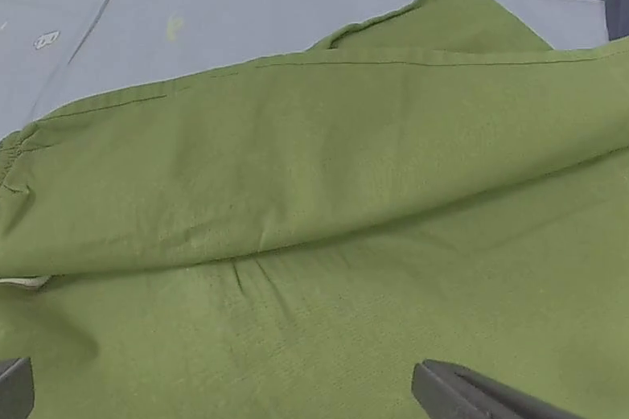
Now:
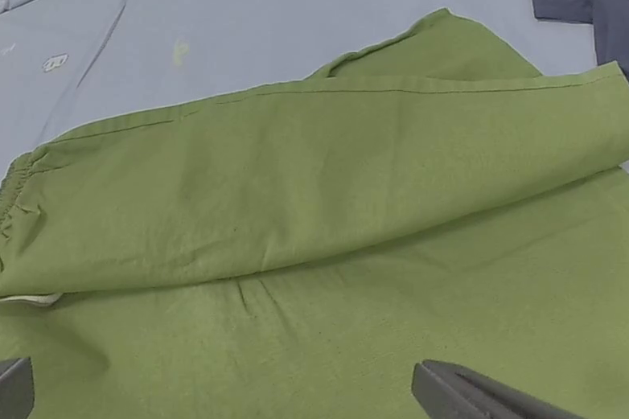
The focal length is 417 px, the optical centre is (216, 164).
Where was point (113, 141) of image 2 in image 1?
[104, 117]
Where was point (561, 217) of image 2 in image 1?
[575, 197]
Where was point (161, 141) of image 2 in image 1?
[153, 116]
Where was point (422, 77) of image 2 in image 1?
[428, 49]
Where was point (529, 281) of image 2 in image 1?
[542, 264]
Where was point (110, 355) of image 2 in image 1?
[99, 340]
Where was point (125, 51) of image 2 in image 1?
[117, 26]
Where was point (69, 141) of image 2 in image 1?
[59, 118]
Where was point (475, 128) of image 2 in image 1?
[485, 102]
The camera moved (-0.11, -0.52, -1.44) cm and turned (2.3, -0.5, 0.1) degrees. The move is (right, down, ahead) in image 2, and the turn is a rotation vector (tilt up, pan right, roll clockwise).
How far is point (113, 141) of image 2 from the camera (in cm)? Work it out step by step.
Same point in image 1: (104, 117)
Lens distortion: small
With the camera's turn undone = (104, 117) rotated by (-2.3, 0.5, -0.1) degrees = (108, 134)
Disparity in y = 134 − 141 = -7 px, too small to triangulate
Depth by eye ≈ 35.5 cm
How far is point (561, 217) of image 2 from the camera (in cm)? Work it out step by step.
Same point in image 1: (575, 197)
Lens distortion: too large to triangulate
Depth by eye ≈ 18.4 cm
